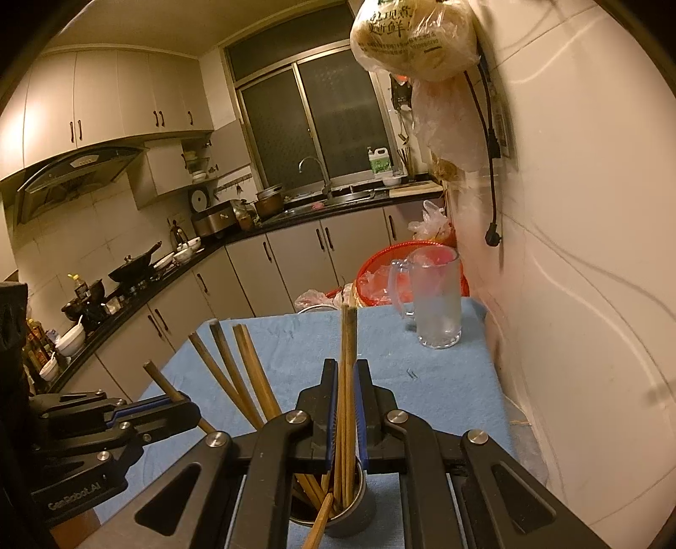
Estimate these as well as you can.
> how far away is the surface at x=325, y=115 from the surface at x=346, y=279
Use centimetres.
Around 131.6 cm.
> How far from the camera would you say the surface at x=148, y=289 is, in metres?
I'd estimate 1.097 m.
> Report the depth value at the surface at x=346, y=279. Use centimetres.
The surface at x=346, y=279 sits about 161.2 cm away.
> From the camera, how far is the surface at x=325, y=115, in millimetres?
Looks like 1652 mm.
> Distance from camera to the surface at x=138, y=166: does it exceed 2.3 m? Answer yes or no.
no
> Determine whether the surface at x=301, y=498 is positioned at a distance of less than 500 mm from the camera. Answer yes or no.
yes
